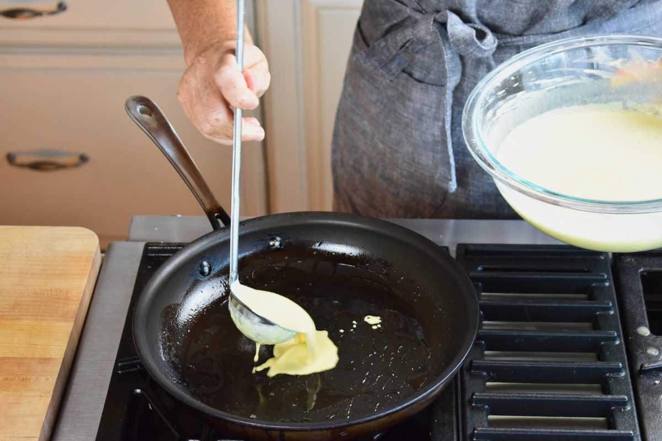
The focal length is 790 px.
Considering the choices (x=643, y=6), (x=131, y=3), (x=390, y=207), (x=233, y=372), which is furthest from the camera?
(x=131, y=3)

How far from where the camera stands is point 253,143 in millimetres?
1757

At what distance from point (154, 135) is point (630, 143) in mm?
491

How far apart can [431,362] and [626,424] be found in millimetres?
178

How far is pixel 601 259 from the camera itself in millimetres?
858

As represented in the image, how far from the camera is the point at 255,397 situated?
0.71 meters

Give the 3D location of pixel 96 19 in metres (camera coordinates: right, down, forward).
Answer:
(-0.48, -0.41, 1.62)

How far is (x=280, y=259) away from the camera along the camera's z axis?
87 centimetres

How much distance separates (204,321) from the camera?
0.80m

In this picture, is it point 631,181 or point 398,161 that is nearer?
point 631,181

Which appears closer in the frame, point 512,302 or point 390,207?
point 512,302

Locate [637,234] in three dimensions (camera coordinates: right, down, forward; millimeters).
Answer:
(272, 12, 697)

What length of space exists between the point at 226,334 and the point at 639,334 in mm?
407

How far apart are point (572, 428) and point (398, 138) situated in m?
0.51

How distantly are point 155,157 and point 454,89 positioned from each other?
955 mm

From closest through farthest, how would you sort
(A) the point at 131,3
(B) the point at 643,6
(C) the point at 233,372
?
(C) the point at 233,372, (B) the point at 643,6, (A) the point at 131,3

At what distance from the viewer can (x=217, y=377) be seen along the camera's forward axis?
2.41 feet

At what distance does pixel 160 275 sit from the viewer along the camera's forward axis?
78cm

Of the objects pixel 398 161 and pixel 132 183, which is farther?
pixel 132 183

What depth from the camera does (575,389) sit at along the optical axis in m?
0.73

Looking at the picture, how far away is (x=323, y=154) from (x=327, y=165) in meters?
0.03

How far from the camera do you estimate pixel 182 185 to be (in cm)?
185

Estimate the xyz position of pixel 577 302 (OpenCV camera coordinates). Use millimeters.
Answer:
(252, 84, 805)
